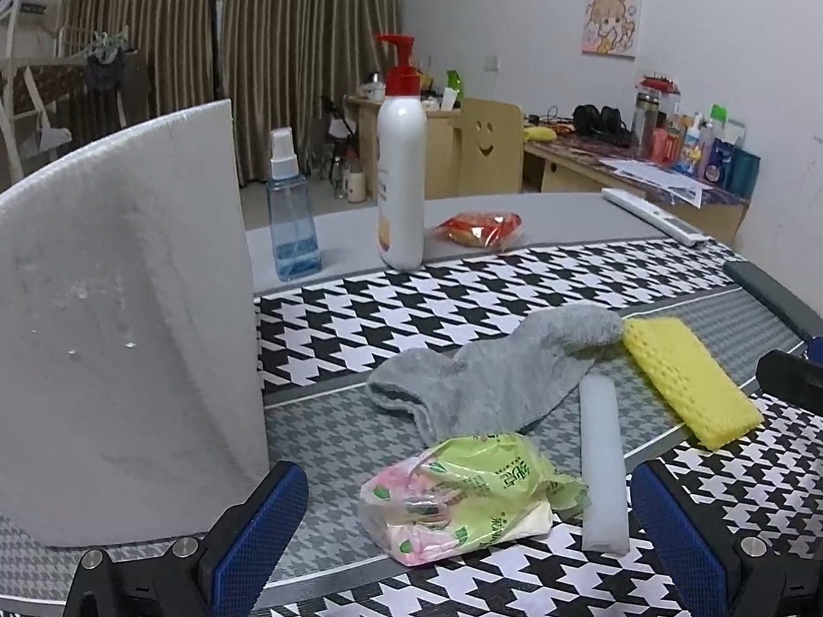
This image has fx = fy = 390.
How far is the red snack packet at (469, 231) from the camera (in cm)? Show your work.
Physical size: about 8.0 cm
Edges: (434, 231), (516, 231)
Size in the image = 516 - 434 = 82 px
Distance from the camera = focal length * physical size / size in the image = 390 * 8.0 / 82 = 38.0 cm
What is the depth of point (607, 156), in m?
0.92
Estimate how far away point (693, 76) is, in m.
0.90
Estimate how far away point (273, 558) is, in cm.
7.9
